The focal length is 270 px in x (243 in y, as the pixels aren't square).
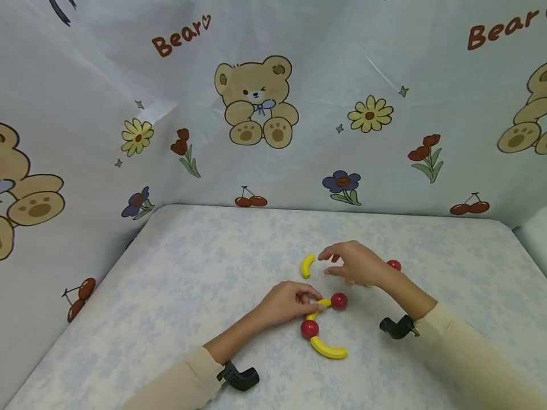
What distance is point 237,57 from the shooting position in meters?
0.51

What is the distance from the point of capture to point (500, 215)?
26.88 inches

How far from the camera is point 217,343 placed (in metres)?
0.46

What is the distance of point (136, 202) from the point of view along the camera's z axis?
0.69 m

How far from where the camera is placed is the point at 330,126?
1.907 feet

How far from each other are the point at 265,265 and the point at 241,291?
0.282 ft

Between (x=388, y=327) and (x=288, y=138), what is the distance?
1.579 ft

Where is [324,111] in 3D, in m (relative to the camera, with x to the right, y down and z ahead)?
(0.109, -0.224, 0.566)

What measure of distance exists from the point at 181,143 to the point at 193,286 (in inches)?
15.50

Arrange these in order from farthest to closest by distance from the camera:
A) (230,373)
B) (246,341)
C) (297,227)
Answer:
(297,227) → (246,341) → (230,373)

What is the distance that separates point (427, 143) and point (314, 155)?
26.3 centimetres

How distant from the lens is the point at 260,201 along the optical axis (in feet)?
2.58

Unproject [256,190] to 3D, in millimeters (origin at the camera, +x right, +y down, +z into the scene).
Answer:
(-48, -47, 763)

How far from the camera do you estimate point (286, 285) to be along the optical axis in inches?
20.74

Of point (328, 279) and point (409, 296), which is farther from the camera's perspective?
point (328, 279)

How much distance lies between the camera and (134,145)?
1.846ft

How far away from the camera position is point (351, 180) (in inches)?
26.63

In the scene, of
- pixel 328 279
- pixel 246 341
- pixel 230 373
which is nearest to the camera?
pixel 230 373

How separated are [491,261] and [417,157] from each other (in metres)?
0.33

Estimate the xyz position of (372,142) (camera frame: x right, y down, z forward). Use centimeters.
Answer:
(22.3, -15.7, 58.7)

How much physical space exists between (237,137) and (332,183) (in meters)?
0.27

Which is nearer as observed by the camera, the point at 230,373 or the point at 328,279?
the point at 230,373

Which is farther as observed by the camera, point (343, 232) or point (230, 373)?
point (343, 232)
